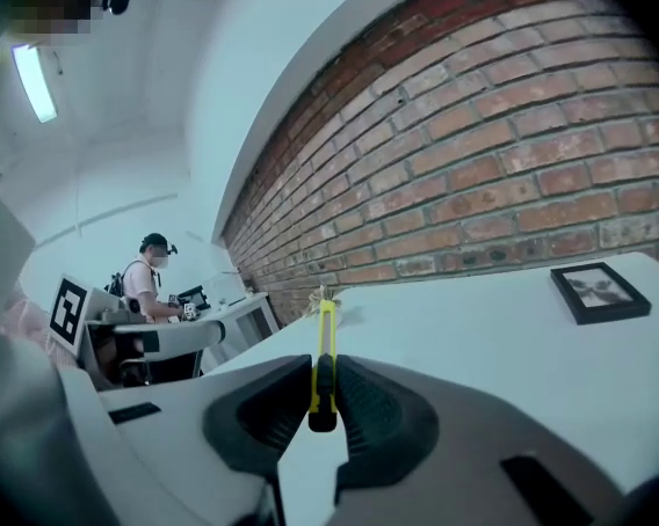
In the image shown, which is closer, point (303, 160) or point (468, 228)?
point (468, 228)

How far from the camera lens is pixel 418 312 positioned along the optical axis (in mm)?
288

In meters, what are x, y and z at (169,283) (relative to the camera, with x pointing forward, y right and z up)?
(1.421, -1.648, -0.189)

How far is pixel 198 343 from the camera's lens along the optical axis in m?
0.130

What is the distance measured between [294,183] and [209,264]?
5.172 feet

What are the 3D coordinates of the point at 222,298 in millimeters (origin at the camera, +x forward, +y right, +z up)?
(1096, -755, -242)

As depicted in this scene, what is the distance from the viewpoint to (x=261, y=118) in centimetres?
50.3

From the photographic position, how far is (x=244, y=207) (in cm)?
109.7

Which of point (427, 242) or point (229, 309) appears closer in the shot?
point (427, 242)

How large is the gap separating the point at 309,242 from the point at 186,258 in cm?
167.5

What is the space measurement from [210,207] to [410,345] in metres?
1.591

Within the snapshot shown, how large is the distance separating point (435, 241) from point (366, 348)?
0.963 ft

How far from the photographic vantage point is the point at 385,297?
1.361 feet

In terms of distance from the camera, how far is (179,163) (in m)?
1.619

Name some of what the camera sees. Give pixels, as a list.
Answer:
- utility knife (324,357)

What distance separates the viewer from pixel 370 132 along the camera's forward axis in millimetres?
395

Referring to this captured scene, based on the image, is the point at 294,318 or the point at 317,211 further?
the point at 294,318

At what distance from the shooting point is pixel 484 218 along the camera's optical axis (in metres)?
0.284
